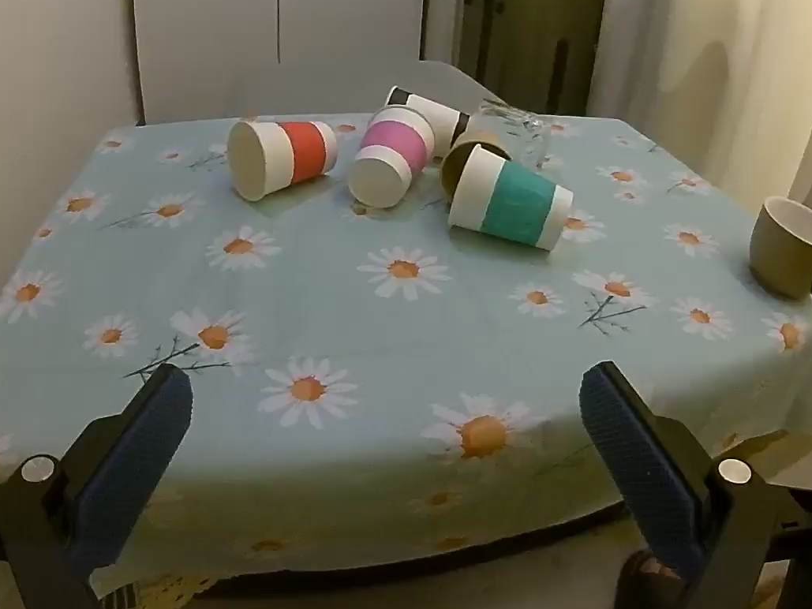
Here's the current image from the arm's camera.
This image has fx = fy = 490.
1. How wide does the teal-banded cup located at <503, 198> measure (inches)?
2.4 inches.
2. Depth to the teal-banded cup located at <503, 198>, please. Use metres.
0.378 metres.
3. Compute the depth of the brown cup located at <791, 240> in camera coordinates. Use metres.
0.328 metres.
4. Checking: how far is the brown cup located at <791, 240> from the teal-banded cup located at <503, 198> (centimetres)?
27.7 centimetres.
